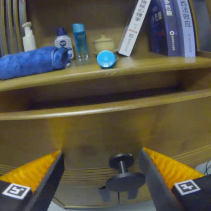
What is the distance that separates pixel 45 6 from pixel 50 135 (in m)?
0.59

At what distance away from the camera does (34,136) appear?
137mm

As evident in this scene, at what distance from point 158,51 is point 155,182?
17.42 inches

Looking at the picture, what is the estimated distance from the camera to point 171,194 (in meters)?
0.07

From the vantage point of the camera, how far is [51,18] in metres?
0.47

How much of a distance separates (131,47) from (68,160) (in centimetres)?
37.1

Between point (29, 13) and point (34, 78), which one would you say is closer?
point (34, 78)

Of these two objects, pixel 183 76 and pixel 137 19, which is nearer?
pixel 137 19

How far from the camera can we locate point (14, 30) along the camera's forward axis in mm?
375

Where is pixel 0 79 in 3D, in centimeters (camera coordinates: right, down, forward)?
(-26.7, -7.0, 31.1)

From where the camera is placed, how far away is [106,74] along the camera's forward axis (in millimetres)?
241

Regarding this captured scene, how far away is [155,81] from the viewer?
476mm

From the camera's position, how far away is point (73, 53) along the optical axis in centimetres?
49.0

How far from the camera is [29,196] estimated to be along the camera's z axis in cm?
6.4

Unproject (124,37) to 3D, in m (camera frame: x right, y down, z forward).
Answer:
(0.056, -0.223, 0.388)

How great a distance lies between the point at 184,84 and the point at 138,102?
36.2 centimetres

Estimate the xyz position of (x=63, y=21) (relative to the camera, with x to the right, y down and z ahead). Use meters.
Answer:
(-0.160, -0.365, 0.478)

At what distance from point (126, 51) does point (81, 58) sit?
163 mm

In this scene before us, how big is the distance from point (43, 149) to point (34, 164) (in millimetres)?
34

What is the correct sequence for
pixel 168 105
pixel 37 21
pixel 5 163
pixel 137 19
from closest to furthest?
pixel 168 105 < pixel 5 163 < pixel 137 19 < pixel 37 21

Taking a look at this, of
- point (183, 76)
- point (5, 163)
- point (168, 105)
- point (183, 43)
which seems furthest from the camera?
point (183, 76)

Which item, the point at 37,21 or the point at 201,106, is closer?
the point at 201,106

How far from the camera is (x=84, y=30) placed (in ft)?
1.42
